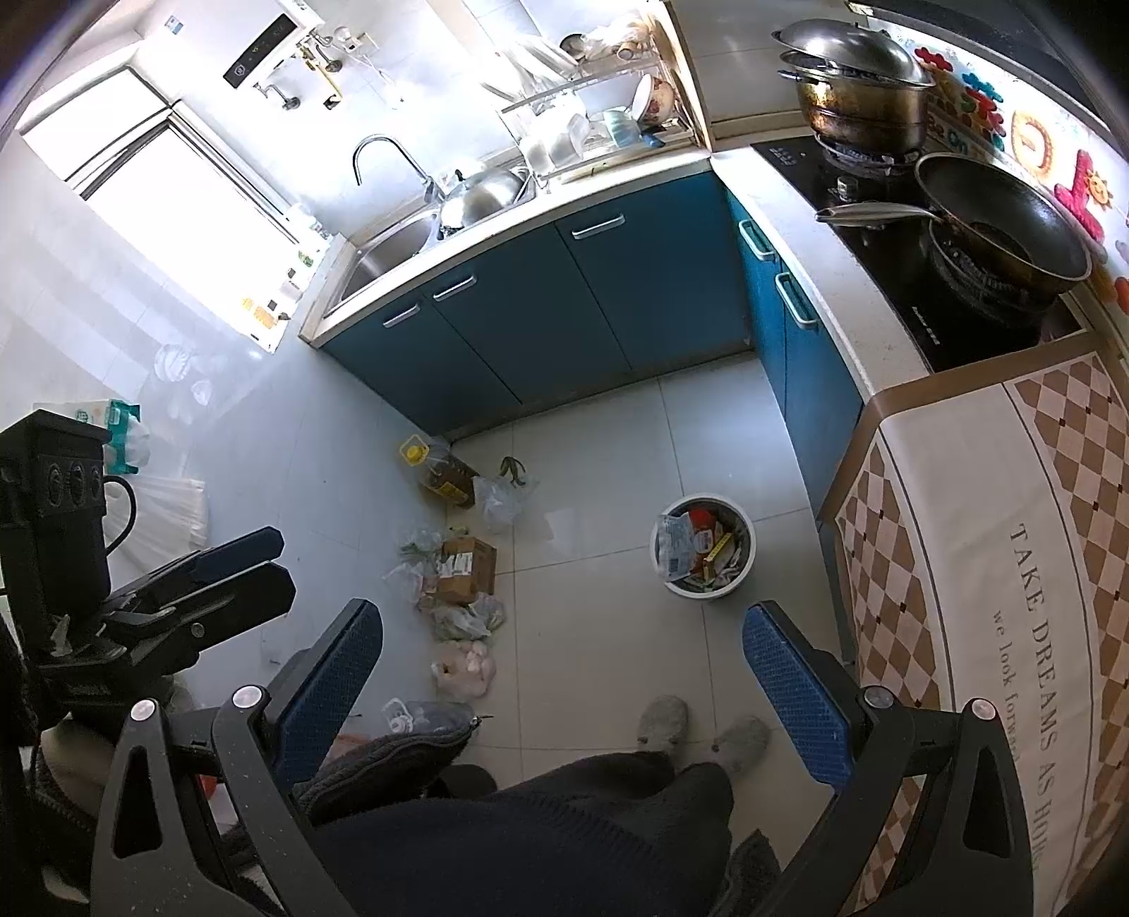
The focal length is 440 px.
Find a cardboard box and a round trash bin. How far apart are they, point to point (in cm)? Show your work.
Cardboard box: at (468, 565), depth ≈ 134.7 cm
Round trash bin: at (723, 507), depth ≈ 98.4 cm
Gap in the image plane ≈ 70.8 cm
Depth gap = 134.7 - 98.4 = 36.3 cm
Distance = √(gap in the image plane² + depth gap²) = √(70.8² + 36.3²) = 79.6 cm
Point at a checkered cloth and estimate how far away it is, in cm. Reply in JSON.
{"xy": [888, 597], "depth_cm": 41.4}
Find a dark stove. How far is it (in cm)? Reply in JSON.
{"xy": [903, 265], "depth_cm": 44.2}
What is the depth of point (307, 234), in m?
1.215
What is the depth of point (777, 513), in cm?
112.6
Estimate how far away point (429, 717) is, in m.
1.191
